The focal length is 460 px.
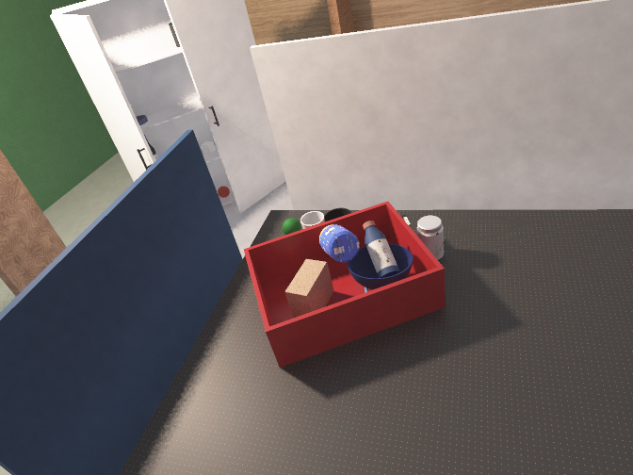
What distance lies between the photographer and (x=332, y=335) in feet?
3.270

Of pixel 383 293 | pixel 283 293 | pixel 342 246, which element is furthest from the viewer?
pixel 283 293

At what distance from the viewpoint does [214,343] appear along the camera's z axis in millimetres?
1099

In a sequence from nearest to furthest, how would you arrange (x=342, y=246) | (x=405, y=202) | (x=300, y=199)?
(x=342, y=246), (x=405, y=202), (x=300, y=199)

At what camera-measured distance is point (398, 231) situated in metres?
1.174

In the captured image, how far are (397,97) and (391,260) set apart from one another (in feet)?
1.814

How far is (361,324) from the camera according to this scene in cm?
100.2

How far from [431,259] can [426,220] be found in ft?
0.538

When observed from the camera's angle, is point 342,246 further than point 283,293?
No

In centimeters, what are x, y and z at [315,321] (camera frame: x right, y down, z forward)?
(-0.2, 17.6, 95.7)

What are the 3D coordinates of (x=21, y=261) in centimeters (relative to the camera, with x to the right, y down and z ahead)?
(-121.1, 9.9, 187.5)

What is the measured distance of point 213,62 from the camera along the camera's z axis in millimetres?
2289

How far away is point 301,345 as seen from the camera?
0.985 m

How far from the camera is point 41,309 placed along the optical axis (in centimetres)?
92.3

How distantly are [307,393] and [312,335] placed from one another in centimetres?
11.7

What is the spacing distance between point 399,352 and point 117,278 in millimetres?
695

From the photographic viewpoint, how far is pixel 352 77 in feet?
4.446

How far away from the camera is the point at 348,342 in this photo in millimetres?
1022

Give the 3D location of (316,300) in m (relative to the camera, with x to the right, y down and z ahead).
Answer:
(0.002, 0.147, 1.069)

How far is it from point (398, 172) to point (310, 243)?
1.580ft

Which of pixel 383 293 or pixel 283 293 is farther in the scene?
pixel 283 293

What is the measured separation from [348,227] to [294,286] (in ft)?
0.840
